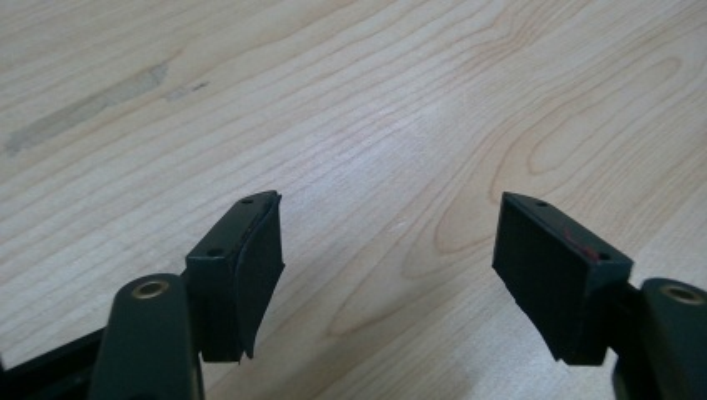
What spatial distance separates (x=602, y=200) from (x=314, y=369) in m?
0.122

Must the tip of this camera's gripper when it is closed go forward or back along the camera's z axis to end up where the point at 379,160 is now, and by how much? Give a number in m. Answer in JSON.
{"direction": "forward", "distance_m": 0.025}

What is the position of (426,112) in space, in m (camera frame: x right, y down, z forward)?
(0.030, -0.036, 0.148)

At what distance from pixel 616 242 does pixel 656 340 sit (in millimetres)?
93

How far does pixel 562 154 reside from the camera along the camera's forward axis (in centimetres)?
14.5

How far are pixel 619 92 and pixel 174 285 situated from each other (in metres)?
0.188

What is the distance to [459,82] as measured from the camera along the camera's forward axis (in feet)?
0.509

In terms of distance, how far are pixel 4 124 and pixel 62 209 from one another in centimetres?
4.4

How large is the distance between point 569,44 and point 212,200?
17.3 centimetres

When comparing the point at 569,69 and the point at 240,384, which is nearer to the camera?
the point at 240,384

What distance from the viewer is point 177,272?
0.385ft

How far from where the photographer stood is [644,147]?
0.149m

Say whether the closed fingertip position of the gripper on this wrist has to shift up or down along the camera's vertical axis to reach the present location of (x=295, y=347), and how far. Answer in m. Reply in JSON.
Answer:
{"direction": "down", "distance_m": 0.038}

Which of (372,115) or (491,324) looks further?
(372,115)

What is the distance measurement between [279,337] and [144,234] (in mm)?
58

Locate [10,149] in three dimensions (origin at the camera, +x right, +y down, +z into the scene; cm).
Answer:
(-12.4, -1.8, 13.0)

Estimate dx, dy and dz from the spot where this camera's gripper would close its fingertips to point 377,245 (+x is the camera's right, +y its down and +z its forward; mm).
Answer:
(-1, 8, 12)

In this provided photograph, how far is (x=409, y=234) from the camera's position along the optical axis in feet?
0.419

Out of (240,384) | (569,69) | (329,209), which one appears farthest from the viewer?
(569,69)

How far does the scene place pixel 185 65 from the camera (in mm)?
149

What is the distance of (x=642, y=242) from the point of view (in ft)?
0.433

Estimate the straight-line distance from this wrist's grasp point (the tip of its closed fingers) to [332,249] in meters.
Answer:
0.022

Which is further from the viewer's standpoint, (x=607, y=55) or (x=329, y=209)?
(x=607, y=55)

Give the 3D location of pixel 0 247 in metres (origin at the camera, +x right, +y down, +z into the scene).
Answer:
(-0.114, 0.015, 0.117)

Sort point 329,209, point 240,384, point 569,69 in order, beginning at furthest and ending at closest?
point 569,69
point 329,209
point 240,384

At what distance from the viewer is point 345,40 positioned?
160 millimetres

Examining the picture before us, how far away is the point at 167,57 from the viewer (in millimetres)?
150
